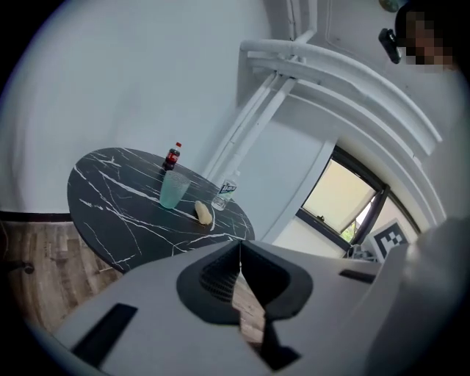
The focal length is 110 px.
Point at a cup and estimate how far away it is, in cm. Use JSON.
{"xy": [175, 184], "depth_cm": 28.1}
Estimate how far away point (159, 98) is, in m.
0.550
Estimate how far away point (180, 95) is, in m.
0.647
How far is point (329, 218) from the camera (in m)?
1.178
